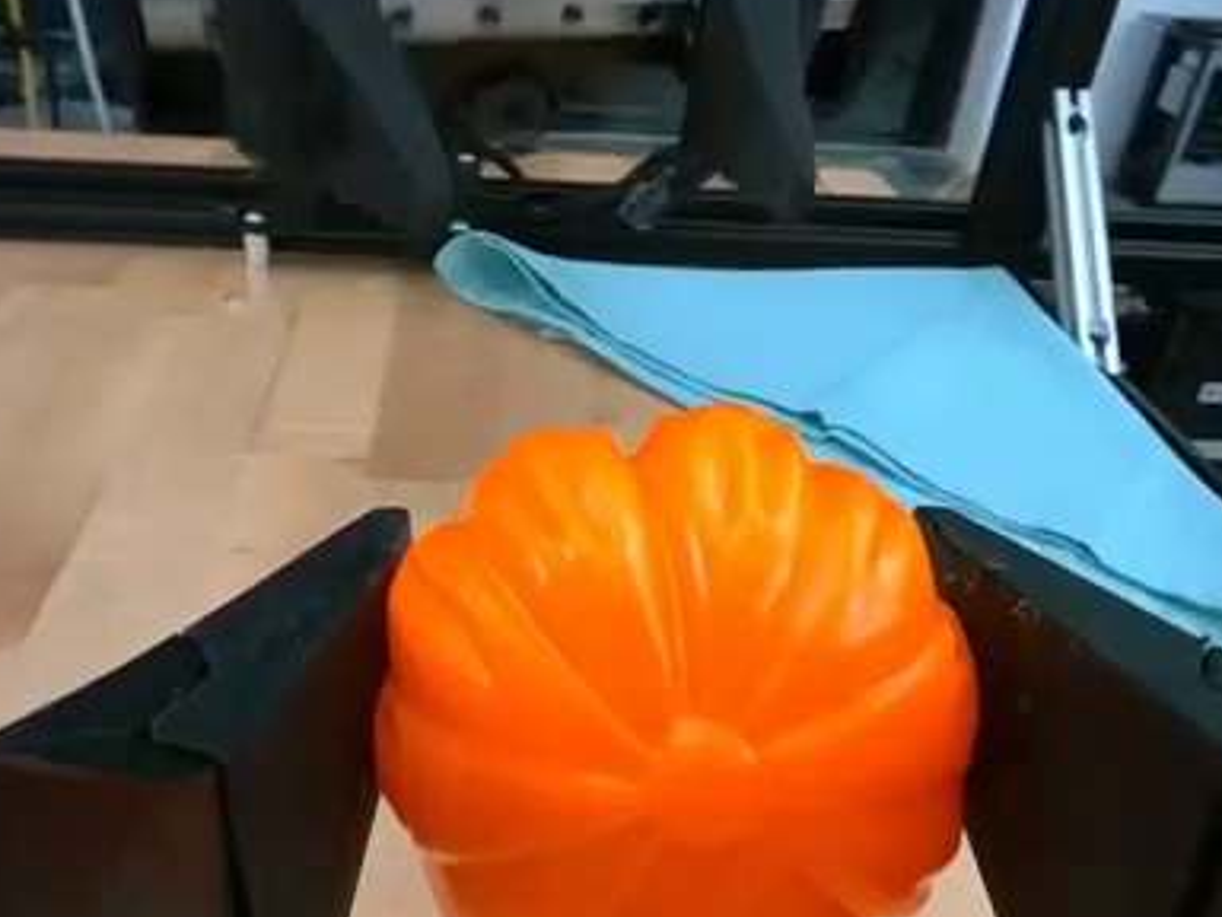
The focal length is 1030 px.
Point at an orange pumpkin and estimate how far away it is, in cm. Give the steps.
Location: (676, 708)
Edge pixels: (389, 675), (972, 675)
Apparent span = 972 - 389 = 583 px
Physical span ≈ 4.7 cm
Distance from the camera = focal length * physical span / apparent span = 1030 * 4.7 / 583 = 8.3 cm
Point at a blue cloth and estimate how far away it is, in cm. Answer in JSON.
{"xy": [930, 383], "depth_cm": 46.2}
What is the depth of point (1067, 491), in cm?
40.3
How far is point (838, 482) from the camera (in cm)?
8.9
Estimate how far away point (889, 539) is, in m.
0.085
